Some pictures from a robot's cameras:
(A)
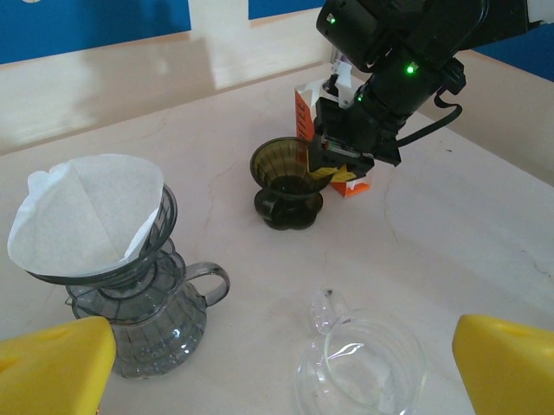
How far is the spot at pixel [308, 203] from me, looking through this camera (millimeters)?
459mm.
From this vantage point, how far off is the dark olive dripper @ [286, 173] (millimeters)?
479mm.
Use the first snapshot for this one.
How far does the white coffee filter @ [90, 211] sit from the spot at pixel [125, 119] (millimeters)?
442mm.
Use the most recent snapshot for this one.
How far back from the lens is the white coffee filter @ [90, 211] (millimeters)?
263mm.
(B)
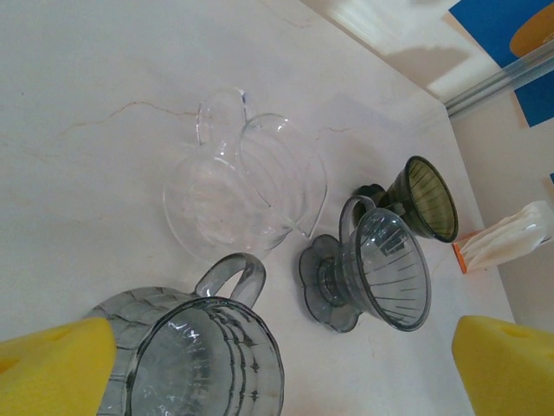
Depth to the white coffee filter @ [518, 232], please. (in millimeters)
525mm.
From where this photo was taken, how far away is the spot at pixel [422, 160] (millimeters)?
400mm.
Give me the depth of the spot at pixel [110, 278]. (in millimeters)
222mm.
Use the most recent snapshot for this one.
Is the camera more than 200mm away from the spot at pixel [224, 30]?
Yes.
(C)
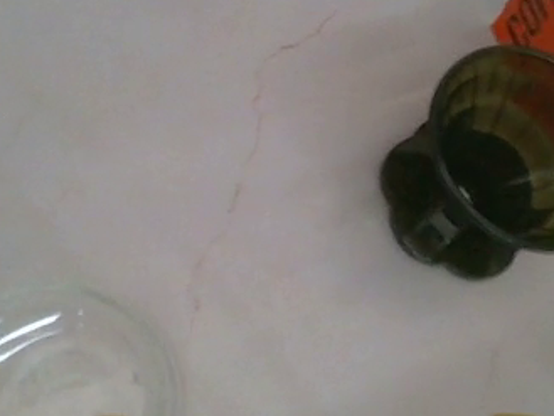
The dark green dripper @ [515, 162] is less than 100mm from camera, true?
No.
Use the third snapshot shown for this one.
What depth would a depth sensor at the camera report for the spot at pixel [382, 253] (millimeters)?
363mm.
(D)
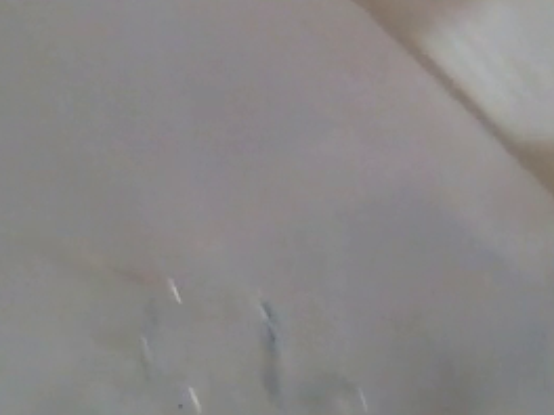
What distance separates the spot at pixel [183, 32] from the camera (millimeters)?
424mm.
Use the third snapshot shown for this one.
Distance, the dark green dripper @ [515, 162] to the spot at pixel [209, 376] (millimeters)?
199mm.
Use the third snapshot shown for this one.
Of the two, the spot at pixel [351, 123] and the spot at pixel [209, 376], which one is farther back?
The spot at pixel [351, 123].
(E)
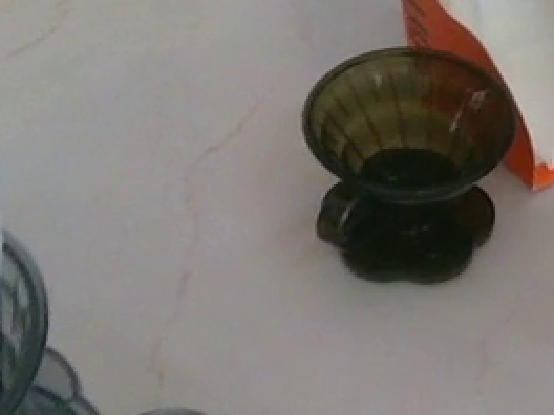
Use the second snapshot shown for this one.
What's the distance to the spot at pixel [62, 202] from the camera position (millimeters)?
220mm.
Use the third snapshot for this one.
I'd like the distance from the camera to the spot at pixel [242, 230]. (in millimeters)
350mm.
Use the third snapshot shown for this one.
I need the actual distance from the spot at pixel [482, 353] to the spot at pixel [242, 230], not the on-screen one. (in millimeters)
147mm.
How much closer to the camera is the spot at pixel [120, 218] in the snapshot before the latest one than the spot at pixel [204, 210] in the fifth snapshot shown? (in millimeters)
140mm.
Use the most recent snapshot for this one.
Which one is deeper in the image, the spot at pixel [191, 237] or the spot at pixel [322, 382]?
The spot at pixel [191, 237].
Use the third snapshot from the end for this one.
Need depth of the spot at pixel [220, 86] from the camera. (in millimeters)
373mm.
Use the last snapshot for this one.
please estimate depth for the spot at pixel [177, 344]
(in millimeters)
434mm.
